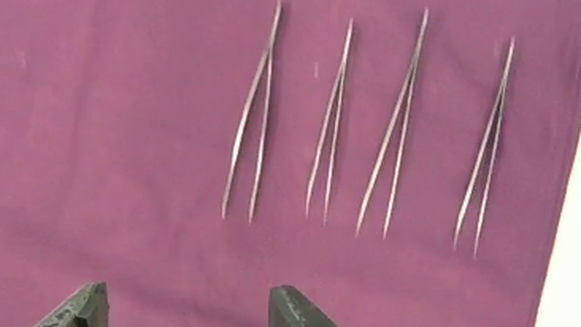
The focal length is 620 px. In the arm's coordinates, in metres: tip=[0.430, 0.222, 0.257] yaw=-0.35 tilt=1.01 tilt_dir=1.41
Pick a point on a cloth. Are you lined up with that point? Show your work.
Cloth: at (23, 24)
Where the gripper would land if lowered straight down: (306, 280)
Offset right in the picture ≈ -0.198 m
Offset up in the picture ≈ 0.179 m
Picture right, in the arm's axes = (cos(yaw), sin(yaw)) = (cos(-0.35), sin(-0.35)) = (0.939, -0.343)
Picture up, in the arm's axes = (-sin(yaw), cos(yaw)) = (0.343, 0.939)
Move = offset right × picture right + offset up × picture up = -0.198 × (0.939, -0.343) + 0.179 × (0.343, 0.939) = (-0.125, 0.236) m
New position = tip + move = (0.430, 0.222) + (-0.125, 0.236) = (0.305, 0.458) m
Distance to move = √((-0.125)² + 0.236²) = 0.267 m
Lined up (within 0.02 m)? 0.267 ≥ 0.02, so no
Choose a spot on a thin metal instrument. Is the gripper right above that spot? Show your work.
Thin metal instrument: at (404, 103)
Where the gripper would land if lowered straight down: (306, 280)
Offset right in the picture ≈ 0.059 m
Offset up in the picture ≈ 0.104 m
Picture right, in the arm's axes = (cos(yaw), sin(yaw)) = (cos(-0.35), sin(-0.35)) = (0.939, -0.343)
Picture up, in the arm's axes = (-sin(yaw), cos(yaw)) = (0.343, 0.939)
Move = offset right × picture right + offset up × picture up = 0.059 × (0.939, -0.343) + 0.104 × (0.343, 0.939) = (0.091, 0.077) m
New position = tip + move = (0.430, 0.222) + (0.091, 0.077) = (0.521, 0.299) m
Distance to move = √(0.091² + 0.077²) = 0.119 m
Lined up (within 0.02 m)? 0.119 ≥ 0.02, so no
